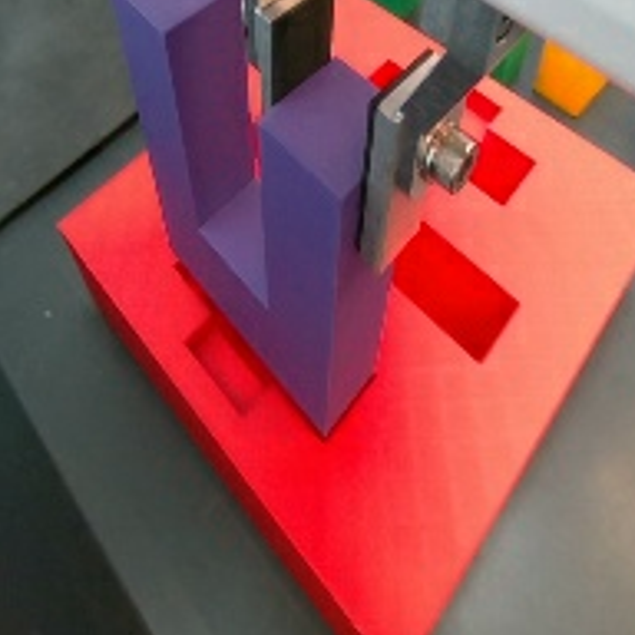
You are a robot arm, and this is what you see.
**What is the depth value of point (448, 431)? No need to be exact.**
Roughly 217 millimeters

**Which is further off, point (74, 183) or point (408, 553)?**
Point (74, 183)

**Is distance camera to point (448, 444) smaller than 100 millimeters?**
Nope

